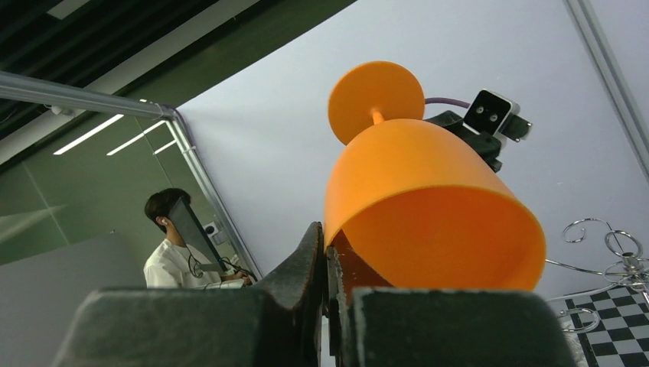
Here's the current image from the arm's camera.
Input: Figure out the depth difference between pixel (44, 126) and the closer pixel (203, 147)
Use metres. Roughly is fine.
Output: 1.7 m
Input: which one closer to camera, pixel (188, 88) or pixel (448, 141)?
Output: pixel (448, 141)
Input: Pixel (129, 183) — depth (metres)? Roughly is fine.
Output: 2.7 m
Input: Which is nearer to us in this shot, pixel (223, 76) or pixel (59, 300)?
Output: pixel (59, 300)
